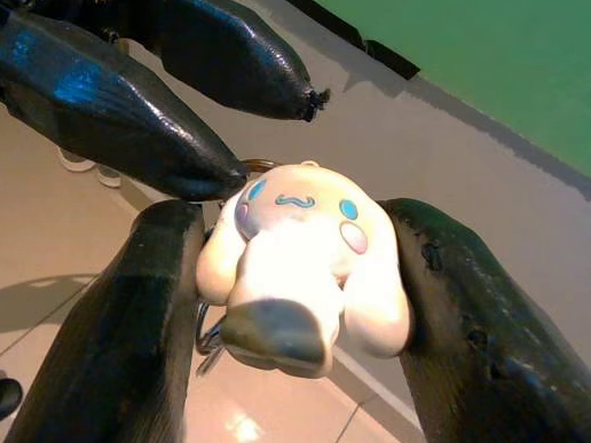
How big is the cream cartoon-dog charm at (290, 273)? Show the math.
Physical size ≈ 3.6 cm
Edges: (202, 298), (396, 244)
Apparent size = √((396 − 202)² + (298 − 244)²) = 201 px
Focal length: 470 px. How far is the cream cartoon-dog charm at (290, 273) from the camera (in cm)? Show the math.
Depth = focal length × physical size / apparent size = 470 × 3.6 / 201 = 8.4 cm
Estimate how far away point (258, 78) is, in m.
0.122
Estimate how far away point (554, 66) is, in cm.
35.3
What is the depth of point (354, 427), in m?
0.810
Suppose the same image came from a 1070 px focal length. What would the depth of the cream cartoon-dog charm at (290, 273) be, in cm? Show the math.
Depth = focal length × physical size / apparent size = 1070 × 3.6 / 201 = 19.2 cm
